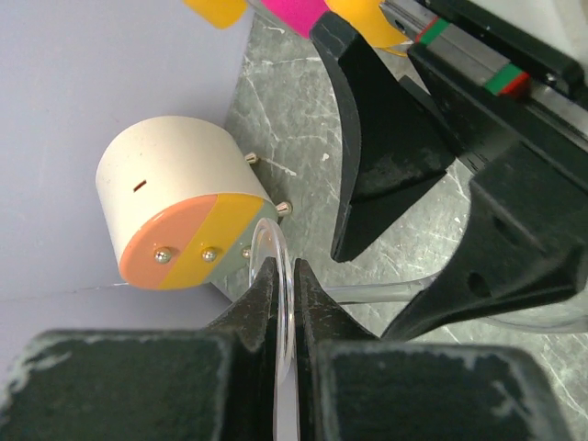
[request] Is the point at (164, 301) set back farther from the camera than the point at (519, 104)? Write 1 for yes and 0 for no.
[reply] 1
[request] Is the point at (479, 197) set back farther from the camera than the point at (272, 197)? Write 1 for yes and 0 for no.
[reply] 0
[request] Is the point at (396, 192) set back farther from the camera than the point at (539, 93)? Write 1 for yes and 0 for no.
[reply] 1
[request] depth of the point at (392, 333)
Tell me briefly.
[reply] Estimated at 0.154 m.
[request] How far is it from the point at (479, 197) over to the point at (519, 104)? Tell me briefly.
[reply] About 0.020 m, straight-line.
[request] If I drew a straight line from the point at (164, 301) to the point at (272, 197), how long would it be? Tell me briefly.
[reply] Roughly 0.296 m.
